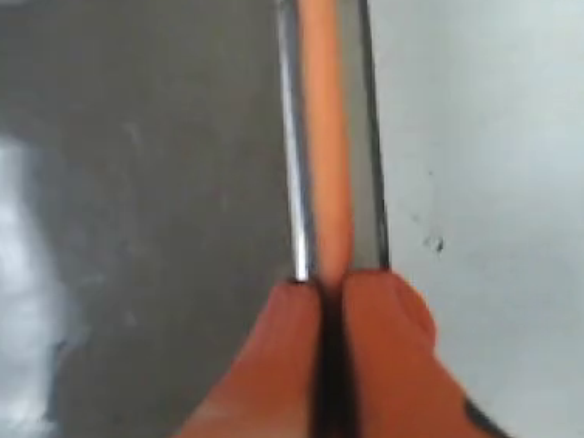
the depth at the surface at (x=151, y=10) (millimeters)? 142
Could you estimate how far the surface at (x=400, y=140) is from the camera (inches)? 6.1
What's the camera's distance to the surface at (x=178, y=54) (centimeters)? 14.3
